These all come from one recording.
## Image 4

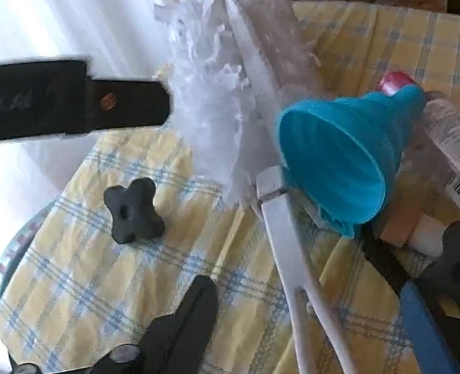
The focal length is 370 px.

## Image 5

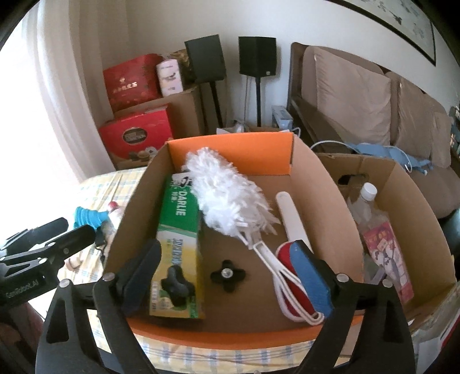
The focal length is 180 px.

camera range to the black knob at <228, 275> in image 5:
8 inches.
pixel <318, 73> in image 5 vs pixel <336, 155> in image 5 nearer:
Pixel <336, 155> in image 5.
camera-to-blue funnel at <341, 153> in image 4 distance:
7 inches.
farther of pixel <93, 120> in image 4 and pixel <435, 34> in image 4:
Pixel <435, 34> in image 4.
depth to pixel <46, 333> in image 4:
8 inches.
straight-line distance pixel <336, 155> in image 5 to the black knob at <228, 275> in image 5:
11 inches.
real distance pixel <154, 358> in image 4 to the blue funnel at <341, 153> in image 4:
5 inches.
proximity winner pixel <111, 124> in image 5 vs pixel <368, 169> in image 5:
Pixel <368, 169> in image 5.
